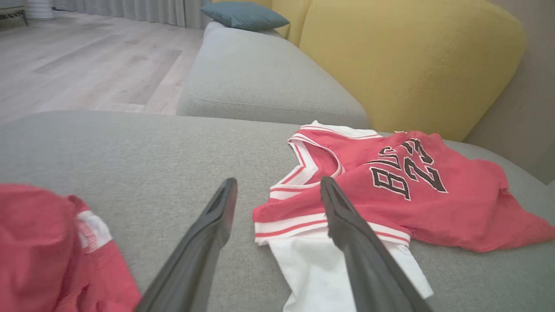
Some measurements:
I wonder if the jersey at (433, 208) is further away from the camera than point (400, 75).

no

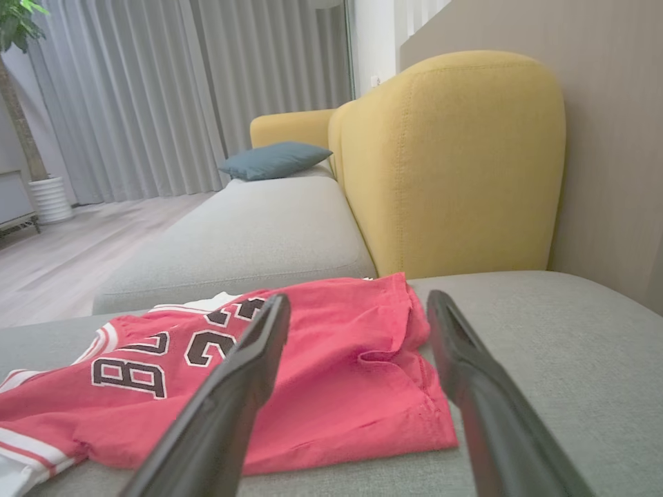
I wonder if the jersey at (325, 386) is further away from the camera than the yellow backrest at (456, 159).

no

